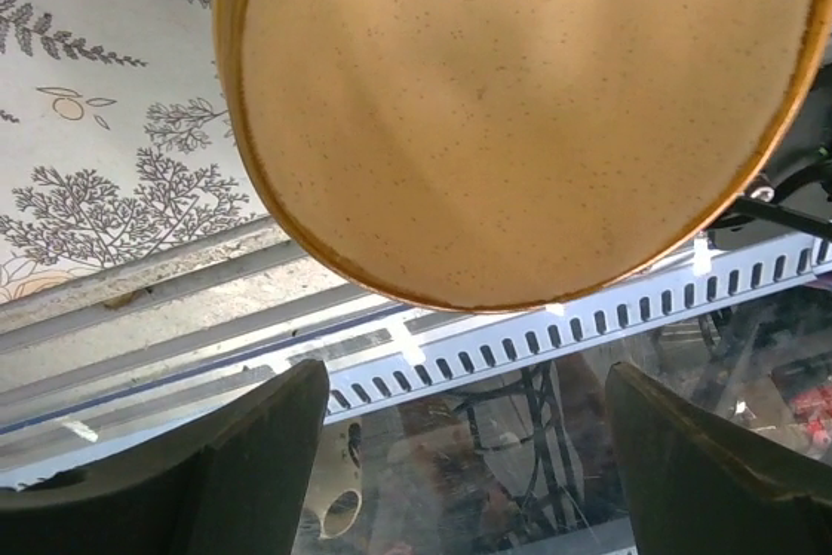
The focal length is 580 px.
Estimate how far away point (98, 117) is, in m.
0.17
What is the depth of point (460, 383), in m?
0.30
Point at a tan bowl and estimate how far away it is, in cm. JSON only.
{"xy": [456, 183], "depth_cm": 14.5}
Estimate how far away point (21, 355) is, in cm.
23.6
